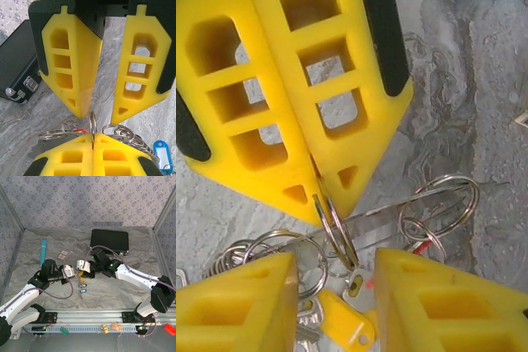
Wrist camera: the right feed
<question>What is the two-direction offset between the gripper axis and the yellow-headed key near column 347, row 324 (m)? Format: JSON Use signs: + is left and down.</question>
<answer>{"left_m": -0.008, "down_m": 0.142}</answer>
<question>If we only count the gripper's forward direction, how far is the yellow-headed key near column 347, row 324 from the fingertips (m)? Format: JSON</question>
<answer>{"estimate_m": 0.094}</answer>
